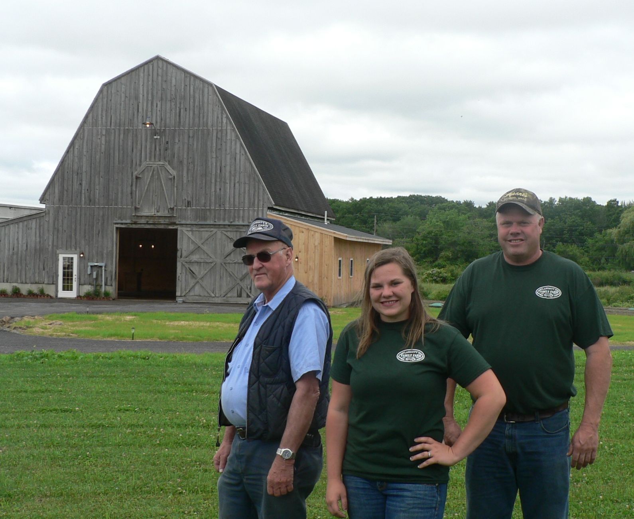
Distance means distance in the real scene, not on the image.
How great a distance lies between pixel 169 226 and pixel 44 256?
5.94 meters

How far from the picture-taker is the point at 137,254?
39.0m

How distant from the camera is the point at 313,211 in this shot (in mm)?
35406

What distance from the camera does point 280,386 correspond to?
3381 mm

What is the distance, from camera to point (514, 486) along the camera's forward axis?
363cm

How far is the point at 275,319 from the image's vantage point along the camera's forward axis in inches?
137

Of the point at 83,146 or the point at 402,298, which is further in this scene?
the point at 83,146

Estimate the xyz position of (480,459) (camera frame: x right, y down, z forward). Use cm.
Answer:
(84, 103, 363)

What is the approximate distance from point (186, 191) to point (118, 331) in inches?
506

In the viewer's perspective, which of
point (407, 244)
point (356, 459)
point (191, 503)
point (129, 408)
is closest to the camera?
point (356, 459)

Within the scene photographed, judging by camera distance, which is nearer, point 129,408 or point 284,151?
point 129,408

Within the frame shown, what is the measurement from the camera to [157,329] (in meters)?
18.3

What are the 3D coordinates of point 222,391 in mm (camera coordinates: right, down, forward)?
(-491, 685, 3641)

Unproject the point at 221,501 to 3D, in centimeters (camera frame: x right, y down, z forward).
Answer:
(-48, 122, 355)

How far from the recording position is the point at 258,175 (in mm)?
28391

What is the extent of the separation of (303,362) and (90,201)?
2841 centimetres

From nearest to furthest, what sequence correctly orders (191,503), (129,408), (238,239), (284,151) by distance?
(238,239)
(191,503)
(129,408)
(284,151)

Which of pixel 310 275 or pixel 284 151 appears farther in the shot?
pixel 284 151

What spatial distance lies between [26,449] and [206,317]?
15479mm

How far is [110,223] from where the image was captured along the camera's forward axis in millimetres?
29781

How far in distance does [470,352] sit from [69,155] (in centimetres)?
2945

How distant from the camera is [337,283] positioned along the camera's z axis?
28.2 meters

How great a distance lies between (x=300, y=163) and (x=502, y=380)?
1392 inches
